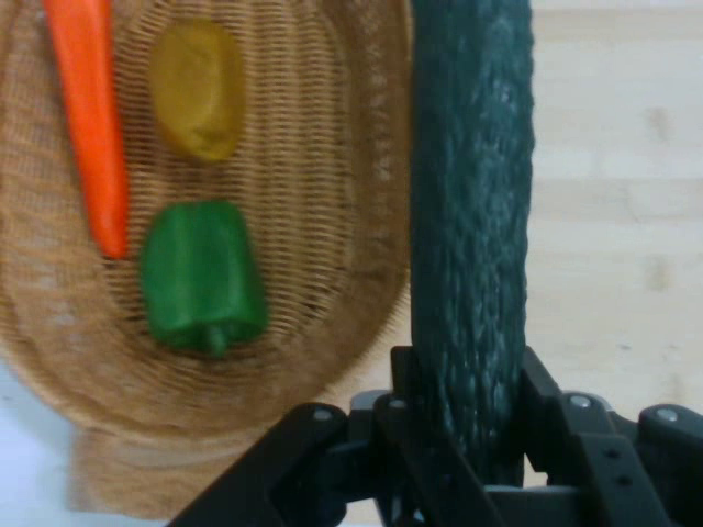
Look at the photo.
### How far into the scene is the green bell pepper at 203,277, counting from the camera?
I'd say 36.6 centimetres.

### For this image, determine the depth of pixel 378,282.
Roughly 41.4 centimetres.

### the depth at pixel 368,273?
The camera is 41.7 centimetres from pixel 368,273.

### the depth at the wicker basket at 330,220?
Estimated at 42.9 centimetres.

### What depth does the camera see the yellow-orange fruit at 197,88 at?
It's 39.5 centimetres away.

